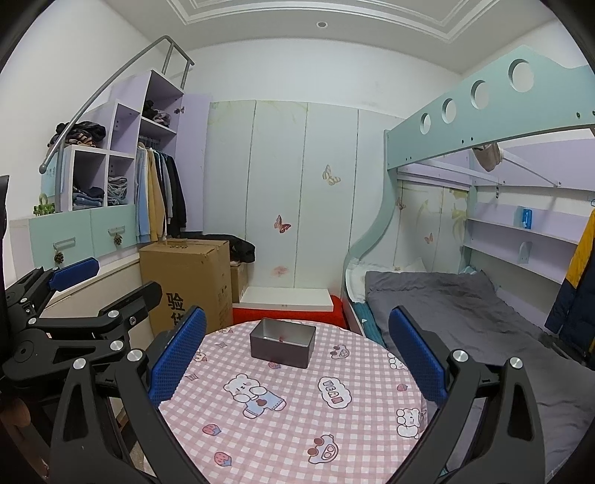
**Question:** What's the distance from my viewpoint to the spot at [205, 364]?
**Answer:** Estimated at 45.4 centimeters.

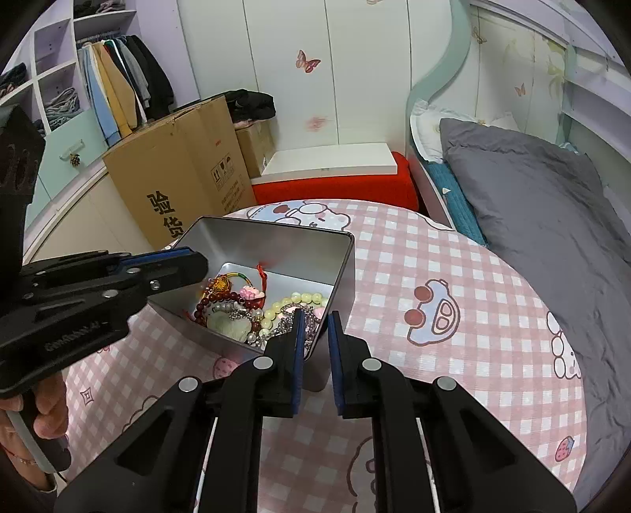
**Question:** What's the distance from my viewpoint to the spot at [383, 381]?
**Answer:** Estimated at 6.9 centimeters.

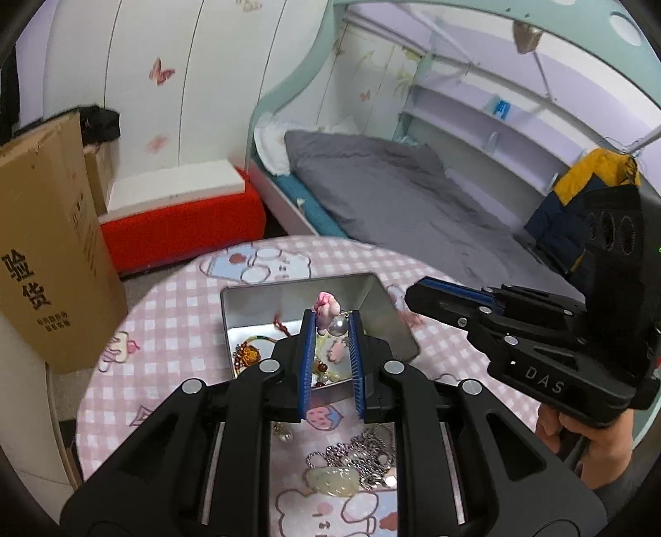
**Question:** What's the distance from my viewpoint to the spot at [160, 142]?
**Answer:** Estimated at 92.2 centimeters.

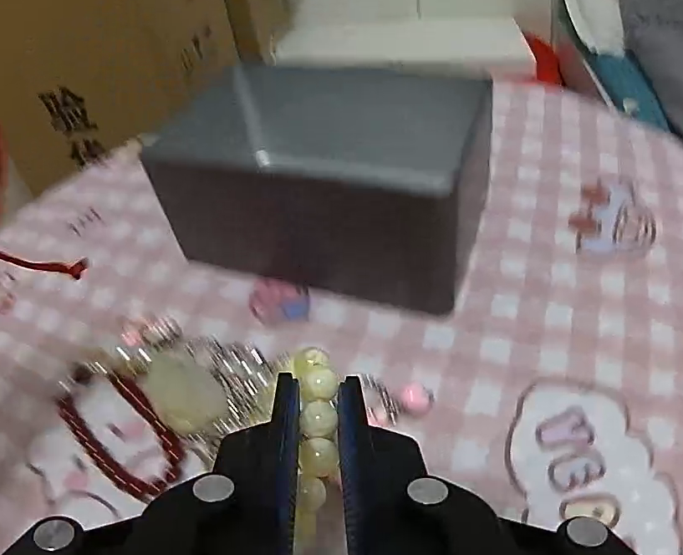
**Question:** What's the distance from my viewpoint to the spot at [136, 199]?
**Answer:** Estimated at 30.6 centimeters.

